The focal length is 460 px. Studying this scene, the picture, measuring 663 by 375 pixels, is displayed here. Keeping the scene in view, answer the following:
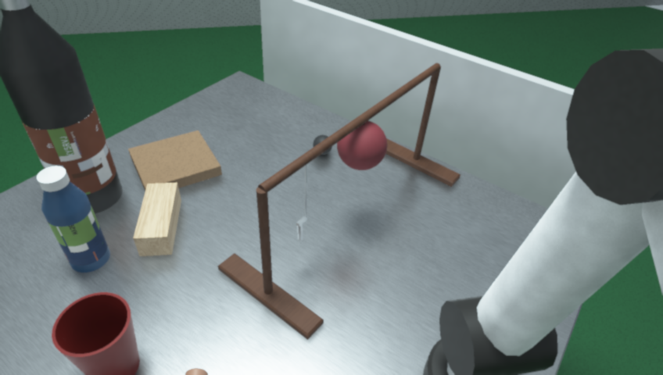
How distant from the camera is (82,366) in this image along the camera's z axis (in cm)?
44.9

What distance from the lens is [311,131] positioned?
2.869ft

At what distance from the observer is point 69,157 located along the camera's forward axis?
615mm

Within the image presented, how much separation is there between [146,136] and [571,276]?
2.436 ft

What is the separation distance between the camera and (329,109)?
1057mm

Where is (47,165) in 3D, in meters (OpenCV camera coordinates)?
(-0.387, -0.030, 0.625)

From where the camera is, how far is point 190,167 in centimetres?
74.7

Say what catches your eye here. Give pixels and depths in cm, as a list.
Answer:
- cup [97, 331]: 50.7 cm
- bottle [55, 102]: 56.3 cm
- block [158, 219]: 63.6 cm

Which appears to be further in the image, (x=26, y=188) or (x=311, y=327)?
(x=26, y=188)

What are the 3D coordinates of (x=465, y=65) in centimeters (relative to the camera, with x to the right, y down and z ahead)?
(23.4, -21.4, 80.2)

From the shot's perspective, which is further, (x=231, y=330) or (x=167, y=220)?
(x=167, y=220)

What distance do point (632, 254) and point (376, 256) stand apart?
0.402 m

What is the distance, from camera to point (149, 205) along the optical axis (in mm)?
656

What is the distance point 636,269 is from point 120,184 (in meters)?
1.808

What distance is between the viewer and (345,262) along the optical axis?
2.121ft

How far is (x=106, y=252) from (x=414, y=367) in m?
0.428

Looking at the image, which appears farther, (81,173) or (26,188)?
(26,188)

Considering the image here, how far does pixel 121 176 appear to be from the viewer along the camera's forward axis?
752mm
